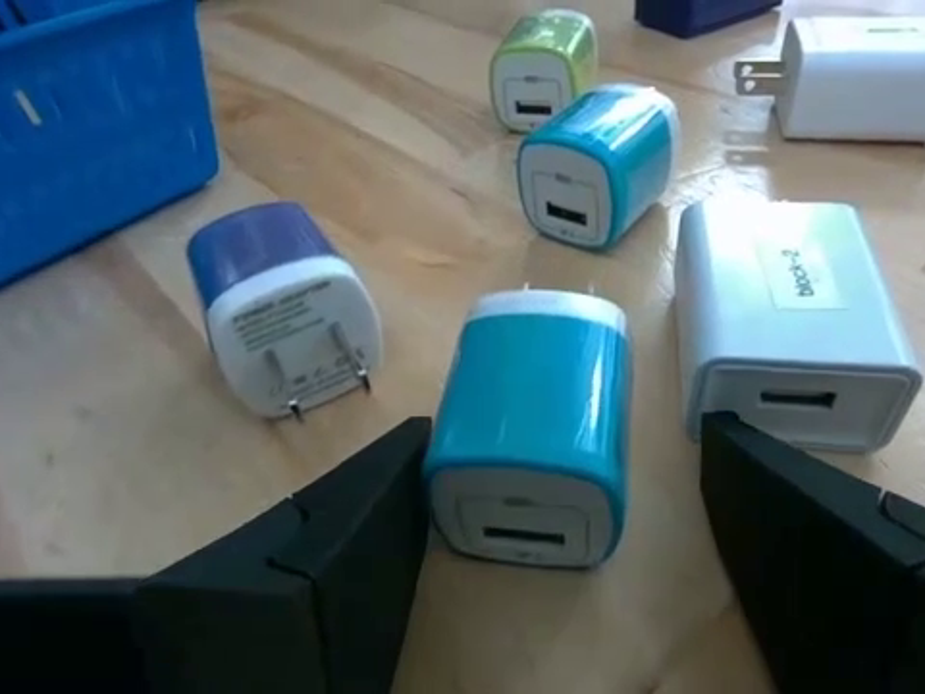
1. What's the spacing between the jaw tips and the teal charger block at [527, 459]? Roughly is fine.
About 3 centimeters straight-line.
